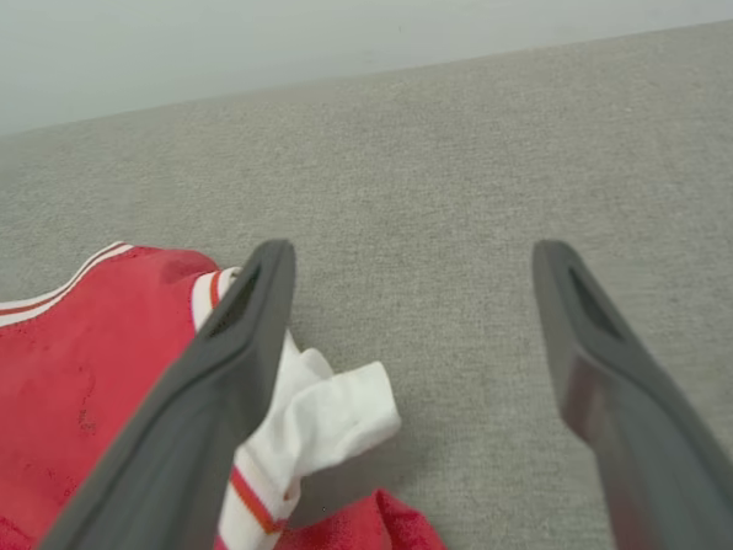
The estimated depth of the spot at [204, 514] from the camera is 2.9 in.
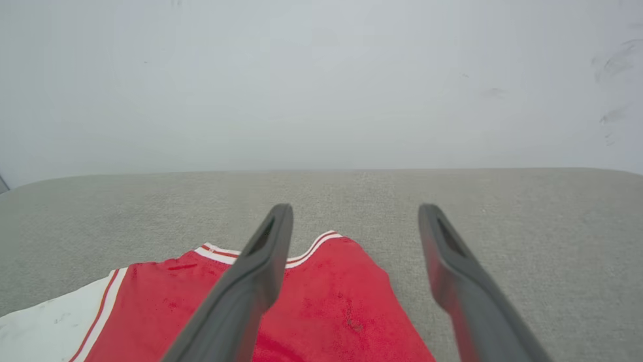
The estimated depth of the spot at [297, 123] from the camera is 25.3 in.
